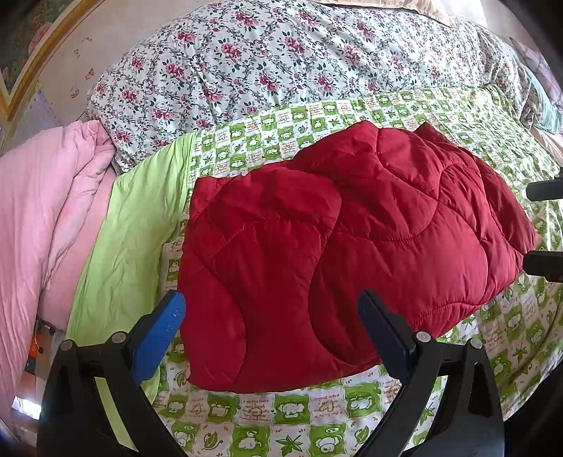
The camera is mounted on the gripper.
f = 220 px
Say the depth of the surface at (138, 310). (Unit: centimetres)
About 31.4 cm.
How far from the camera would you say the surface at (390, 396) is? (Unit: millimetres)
About 157 mm.
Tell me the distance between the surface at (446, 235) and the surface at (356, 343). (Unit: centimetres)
About 13.3 cm.
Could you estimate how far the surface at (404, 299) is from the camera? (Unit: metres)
About 0.150 m.
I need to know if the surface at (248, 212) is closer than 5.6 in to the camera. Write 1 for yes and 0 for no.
0
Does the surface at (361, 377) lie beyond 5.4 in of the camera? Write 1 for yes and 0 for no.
1
